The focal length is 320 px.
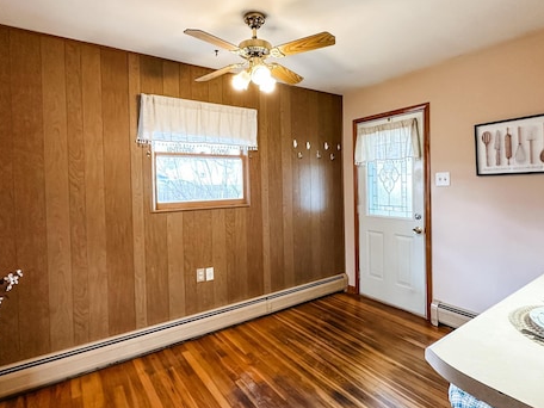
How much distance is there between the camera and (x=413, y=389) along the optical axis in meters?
2.06

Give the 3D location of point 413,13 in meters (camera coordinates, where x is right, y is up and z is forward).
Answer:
(0.89, 1.21, 1.93)

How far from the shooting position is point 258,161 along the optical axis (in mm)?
3178

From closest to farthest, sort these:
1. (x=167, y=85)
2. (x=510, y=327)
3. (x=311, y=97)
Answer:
1. (x=510, y=327)
2. (x=167, y=85)
3. (x=311, y=97)

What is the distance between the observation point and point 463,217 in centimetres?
274

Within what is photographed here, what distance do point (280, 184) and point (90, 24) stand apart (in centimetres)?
207

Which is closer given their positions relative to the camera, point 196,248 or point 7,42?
point 7,42

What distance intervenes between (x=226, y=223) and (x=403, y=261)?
1839 mm

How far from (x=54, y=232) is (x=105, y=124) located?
2.77ft

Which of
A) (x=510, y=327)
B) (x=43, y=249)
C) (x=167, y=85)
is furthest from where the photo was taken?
(x=167, y=85)

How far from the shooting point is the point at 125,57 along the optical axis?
2443mm

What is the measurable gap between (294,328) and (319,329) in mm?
226

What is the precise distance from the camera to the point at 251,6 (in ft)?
6.02

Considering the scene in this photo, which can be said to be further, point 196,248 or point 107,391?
point 196,248

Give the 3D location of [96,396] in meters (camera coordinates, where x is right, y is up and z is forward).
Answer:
(-1.11, -1.21, 2.10)

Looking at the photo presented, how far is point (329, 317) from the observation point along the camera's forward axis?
3.15 m

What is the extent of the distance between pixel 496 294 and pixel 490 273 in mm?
163

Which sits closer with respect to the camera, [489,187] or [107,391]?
[107,391]

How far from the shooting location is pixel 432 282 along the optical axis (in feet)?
9.83

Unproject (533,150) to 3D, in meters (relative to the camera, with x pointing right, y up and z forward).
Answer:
(1.94, 0.40, 2.29)

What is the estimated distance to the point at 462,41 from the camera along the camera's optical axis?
7.61 feet

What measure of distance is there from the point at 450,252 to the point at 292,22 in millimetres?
2351

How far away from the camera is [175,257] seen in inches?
109
